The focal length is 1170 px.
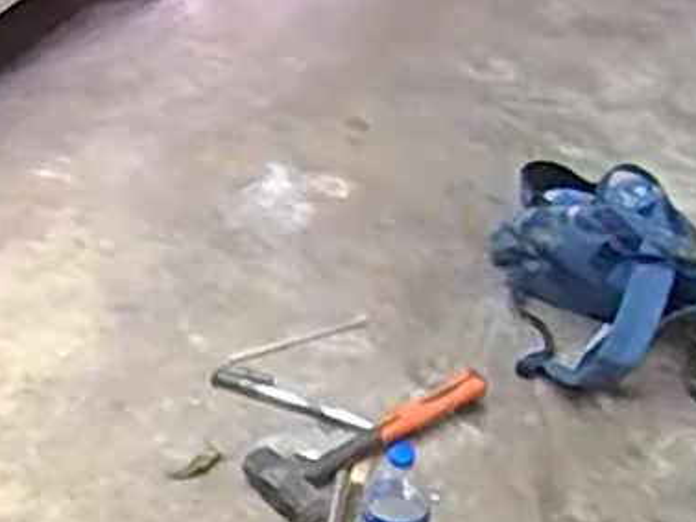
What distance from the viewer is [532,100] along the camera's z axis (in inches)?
106.56

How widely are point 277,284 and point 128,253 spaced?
0.944ft

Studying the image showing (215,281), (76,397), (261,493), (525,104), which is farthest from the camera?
(525,104)

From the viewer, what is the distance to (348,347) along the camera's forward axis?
1818 mm

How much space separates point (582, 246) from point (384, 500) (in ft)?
2.31

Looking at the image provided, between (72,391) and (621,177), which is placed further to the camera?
(621,177)

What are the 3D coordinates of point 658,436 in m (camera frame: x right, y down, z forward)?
(0.447, 0.254, 1.708)

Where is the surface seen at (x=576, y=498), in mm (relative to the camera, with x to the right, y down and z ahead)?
(309, 323, 1594)

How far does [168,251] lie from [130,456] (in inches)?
21.27

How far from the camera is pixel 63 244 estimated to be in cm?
204.4

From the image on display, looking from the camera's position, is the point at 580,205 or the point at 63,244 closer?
the point at 580,205

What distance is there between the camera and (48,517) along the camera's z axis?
1475 millimetres

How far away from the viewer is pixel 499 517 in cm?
150.4

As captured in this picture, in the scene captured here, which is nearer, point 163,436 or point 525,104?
point 163,436

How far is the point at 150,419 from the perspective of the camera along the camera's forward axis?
5.379 feet

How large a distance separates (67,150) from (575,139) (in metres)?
1.08

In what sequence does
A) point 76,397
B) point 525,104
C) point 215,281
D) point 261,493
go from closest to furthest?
point 261,493, point 76,397, point 215,281, point 525,104

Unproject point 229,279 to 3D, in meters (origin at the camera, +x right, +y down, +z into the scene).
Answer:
(-0.200, 0.032, 1.968)

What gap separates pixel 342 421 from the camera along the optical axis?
1.64 m

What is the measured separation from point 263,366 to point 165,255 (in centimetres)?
37.4

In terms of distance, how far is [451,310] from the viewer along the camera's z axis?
6.230ft

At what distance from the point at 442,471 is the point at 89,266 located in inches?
30.36

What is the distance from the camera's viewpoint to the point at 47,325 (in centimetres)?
184.5
